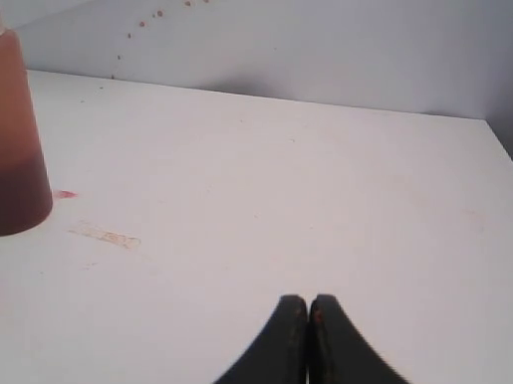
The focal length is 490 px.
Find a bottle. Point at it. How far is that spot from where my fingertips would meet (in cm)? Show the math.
Where the fingertips would meet: pixel (306, 356), depth ~ 12.0 cm
Bottle: pixel (7, 149), depth ~ 37.0 cm
Ahead = object depth - fingertip depth = 37.0 - 12.0 = 25.0 cm
Right of the fingertips ~ -22.0 cm
Down from the fingertips ~ -8.5 cm
Total distance = sqrt(ahead**2 + right**2 + down**2) = sqrt(25.0**2 + (-22.0)**2 + (-8.5)**2) = 34.4 cm
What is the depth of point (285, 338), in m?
0.092
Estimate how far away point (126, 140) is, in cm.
55.7
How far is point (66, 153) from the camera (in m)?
0.521
